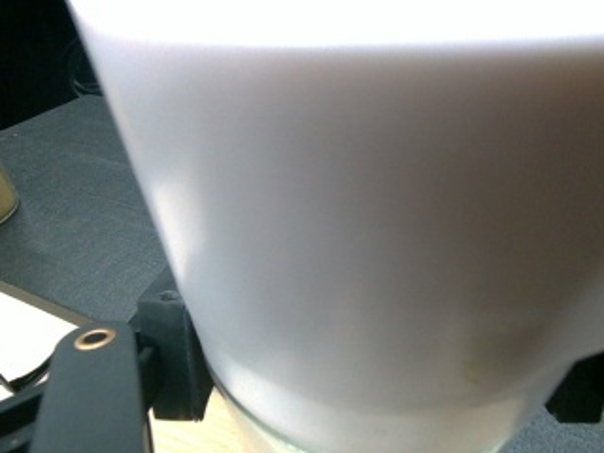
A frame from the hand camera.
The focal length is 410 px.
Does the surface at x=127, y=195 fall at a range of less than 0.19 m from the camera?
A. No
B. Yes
A
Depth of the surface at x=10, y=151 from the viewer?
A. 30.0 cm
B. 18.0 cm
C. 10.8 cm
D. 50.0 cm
A
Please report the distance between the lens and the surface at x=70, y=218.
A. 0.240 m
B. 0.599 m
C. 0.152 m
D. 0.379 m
A
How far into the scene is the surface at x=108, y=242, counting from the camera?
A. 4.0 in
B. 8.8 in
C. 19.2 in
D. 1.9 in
B
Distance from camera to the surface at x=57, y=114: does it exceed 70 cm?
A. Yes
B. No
B
